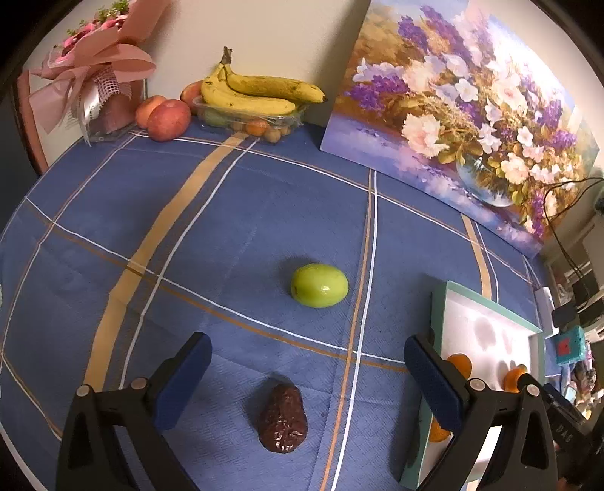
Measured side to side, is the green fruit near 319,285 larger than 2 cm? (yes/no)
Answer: yes
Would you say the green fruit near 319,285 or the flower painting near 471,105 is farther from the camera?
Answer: the flower painting
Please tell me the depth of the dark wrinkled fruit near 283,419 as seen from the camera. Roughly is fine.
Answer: 14 cm
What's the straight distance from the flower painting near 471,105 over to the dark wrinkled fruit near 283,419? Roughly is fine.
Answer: 46 cm
